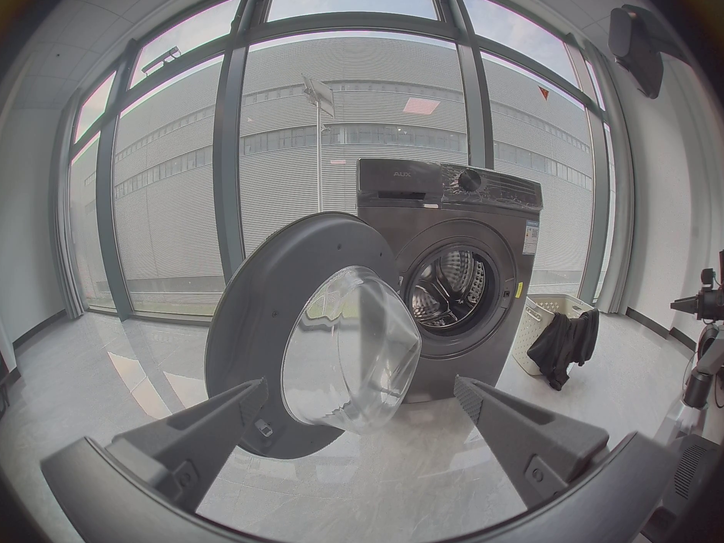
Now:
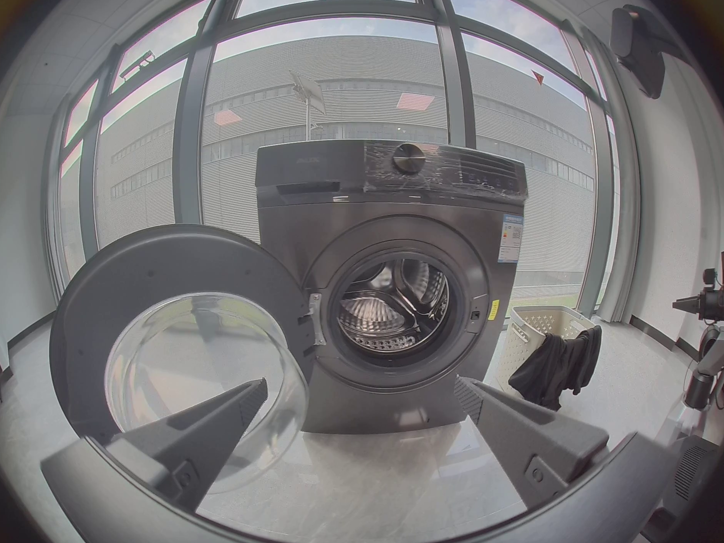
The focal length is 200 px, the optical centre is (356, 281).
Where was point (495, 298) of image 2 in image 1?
[520, 281]
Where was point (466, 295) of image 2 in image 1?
[501, 278]
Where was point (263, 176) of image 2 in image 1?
[366, 184]
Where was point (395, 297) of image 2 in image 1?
[435, 286]
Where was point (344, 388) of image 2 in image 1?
hidden
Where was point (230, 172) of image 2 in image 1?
[271, 173]
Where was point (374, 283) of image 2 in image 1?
[423, 273]
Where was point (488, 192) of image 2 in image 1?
[518, 204]
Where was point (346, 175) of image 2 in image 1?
[430, 188]
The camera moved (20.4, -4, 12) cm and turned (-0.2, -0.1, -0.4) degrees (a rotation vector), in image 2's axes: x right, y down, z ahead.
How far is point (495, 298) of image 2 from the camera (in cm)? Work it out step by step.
Match in image 1: (520, 281)
Lens distortion: too large to triangulate
Depth: about 42.8 cm
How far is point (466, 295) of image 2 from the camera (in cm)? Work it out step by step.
Match in image 1: (501, 278)
Lens distortion: too large to triangulate
Depth: about 43.5 cm
